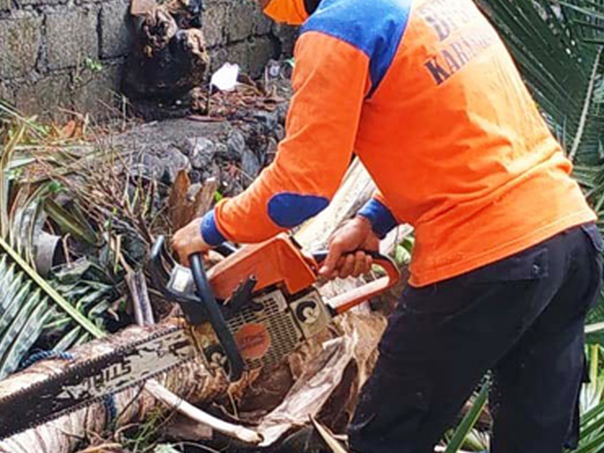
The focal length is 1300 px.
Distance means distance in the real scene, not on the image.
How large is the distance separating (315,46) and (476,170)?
395 mm

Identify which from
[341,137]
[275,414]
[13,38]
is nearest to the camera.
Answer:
[341,137]

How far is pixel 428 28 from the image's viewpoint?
2509mm

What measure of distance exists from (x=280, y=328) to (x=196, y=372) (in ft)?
3.47

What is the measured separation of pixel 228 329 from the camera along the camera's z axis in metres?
2.66

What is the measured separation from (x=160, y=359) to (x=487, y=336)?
2.60 feet

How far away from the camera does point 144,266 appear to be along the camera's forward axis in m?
4.17

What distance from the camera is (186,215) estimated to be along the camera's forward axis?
4.17 m

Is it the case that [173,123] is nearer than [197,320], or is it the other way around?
[197,320]

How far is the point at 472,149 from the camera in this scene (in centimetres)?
251

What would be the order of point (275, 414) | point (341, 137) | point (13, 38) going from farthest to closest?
point (13, 38)
point (275, 414)
point (341, 137)

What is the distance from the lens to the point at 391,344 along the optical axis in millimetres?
2629

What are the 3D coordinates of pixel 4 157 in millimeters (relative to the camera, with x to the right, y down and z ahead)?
(-920, -214, 3986)

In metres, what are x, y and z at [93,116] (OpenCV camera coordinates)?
(-0.80, -0.42, 4.98)

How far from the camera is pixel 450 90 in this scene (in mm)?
2495

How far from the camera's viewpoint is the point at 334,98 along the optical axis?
2422 millimetres

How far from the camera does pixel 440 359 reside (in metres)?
2.58

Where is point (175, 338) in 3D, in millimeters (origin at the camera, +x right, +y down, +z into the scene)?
(-285, 250, 2899)

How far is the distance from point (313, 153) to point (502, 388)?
0.70 metres

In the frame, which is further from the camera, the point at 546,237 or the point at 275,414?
the point at 275,414

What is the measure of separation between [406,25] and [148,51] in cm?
272

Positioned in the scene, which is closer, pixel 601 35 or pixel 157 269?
pixel 157 269

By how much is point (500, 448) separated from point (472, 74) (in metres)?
0.80
